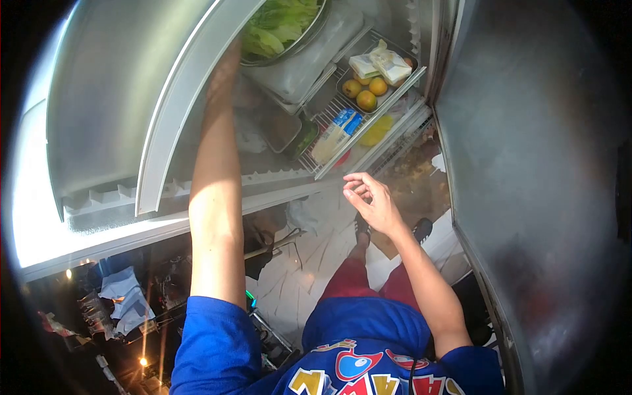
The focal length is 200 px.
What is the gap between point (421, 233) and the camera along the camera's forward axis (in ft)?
3.703

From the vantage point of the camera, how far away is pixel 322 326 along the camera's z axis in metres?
0.436

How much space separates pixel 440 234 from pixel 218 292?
127.8 cm

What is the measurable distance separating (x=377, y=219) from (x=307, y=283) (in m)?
1.420

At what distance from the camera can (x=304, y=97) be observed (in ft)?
1.468

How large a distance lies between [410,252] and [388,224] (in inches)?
2.59

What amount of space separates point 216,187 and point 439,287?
40.1cm

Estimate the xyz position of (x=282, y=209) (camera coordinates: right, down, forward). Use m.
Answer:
(-0.309, 0.125, 1.511)

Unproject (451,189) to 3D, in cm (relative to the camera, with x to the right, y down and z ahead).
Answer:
(55.9, -1.5, 75.8)

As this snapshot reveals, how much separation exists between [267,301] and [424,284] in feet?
6.295

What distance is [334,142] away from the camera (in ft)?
1.851

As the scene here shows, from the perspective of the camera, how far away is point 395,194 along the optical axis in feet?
3.956

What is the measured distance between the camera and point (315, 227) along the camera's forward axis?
1454 mm

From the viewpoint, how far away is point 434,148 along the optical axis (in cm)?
108.1

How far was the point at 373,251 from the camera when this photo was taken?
127.5 centimetres

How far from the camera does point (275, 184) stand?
0.505 m

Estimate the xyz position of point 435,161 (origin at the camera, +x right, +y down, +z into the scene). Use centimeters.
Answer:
(68.1, -18.9, 109.1)
